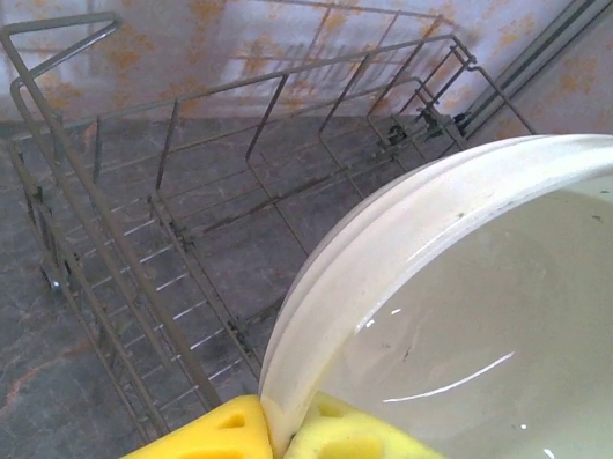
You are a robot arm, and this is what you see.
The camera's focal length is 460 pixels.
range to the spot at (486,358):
0.14 m
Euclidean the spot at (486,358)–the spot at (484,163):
0.08 m
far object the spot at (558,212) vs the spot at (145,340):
The spot at (145,340)
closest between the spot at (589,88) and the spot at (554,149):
The spot at (554,149)
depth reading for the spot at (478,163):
0.08 m
